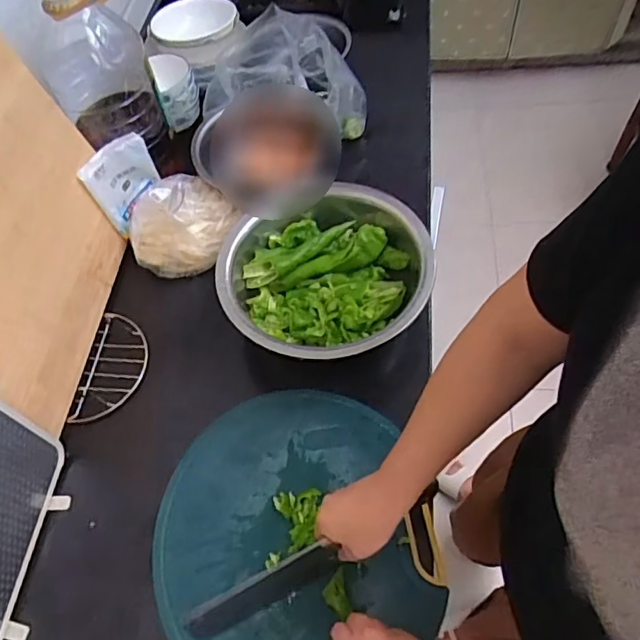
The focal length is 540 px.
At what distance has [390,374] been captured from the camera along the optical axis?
2.783ft

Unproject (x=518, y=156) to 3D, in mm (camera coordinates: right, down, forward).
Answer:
(660, -545, 1831)

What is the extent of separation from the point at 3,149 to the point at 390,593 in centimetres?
69.3

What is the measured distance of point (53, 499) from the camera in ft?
2.205

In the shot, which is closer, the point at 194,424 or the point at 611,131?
the point at 194,424

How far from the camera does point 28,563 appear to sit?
63.8cm

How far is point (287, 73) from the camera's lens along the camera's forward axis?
3.187 ft

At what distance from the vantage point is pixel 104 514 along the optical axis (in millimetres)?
665

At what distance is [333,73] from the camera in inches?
35.51

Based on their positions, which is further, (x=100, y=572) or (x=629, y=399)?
(x=100, y=572)

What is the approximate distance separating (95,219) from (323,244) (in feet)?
1.138

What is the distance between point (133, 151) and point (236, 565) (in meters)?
0.614

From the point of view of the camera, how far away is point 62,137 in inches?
29.68

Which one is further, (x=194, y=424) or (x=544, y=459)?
(x=194, y=424)

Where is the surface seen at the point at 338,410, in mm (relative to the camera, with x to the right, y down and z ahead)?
(23, 116, 692)

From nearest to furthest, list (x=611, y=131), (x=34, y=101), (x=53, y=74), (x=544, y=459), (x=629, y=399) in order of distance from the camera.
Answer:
1. (x=629, y=399)
2. (x=544, y=459)
3. (x=34, y=101)
4. (x=53, y=74)
5. (x=611, y=131)

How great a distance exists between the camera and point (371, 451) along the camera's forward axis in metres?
0.667

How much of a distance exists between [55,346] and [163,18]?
27.16 inches

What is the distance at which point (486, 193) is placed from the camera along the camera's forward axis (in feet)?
5.952

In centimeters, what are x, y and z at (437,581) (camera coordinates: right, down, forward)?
(12.6, 28.3, 58.5)

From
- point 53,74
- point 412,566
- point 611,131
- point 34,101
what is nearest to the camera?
point 412,566

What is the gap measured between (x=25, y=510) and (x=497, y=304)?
584 mm

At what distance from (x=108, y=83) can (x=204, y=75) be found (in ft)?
0.765
